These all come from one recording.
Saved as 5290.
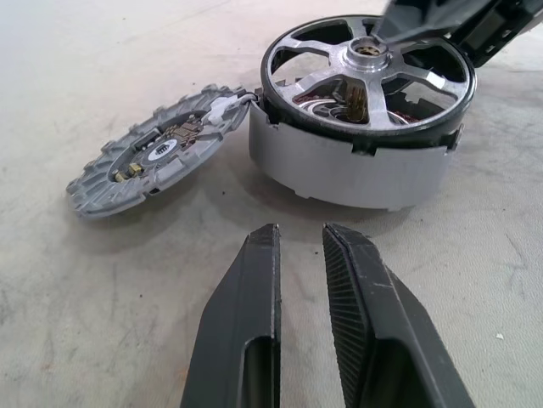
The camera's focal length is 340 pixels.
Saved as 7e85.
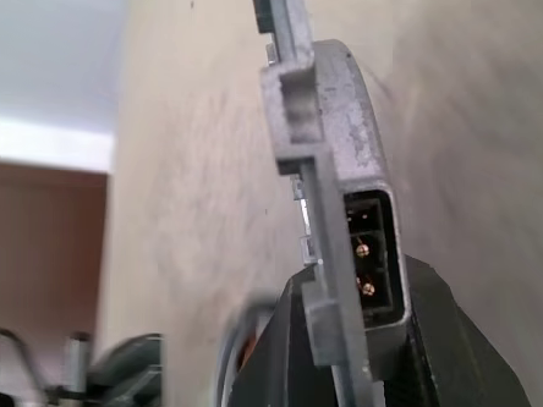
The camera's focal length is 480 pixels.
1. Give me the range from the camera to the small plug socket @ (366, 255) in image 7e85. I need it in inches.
2.6
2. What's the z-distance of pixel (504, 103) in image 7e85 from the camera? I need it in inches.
4.2
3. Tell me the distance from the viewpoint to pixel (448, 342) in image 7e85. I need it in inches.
2.5
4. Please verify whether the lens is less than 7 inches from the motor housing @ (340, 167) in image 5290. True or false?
True
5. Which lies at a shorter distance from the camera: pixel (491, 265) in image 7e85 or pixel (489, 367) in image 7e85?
pixel (489, 367) in image 7e85
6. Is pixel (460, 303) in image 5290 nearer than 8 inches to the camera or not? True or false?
True
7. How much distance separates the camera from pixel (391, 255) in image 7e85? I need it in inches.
2.6
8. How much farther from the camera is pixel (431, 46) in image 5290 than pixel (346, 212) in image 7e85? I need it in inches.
2.4
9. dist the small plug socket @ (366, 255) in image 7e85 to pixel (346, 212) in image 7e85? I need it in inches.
0.3
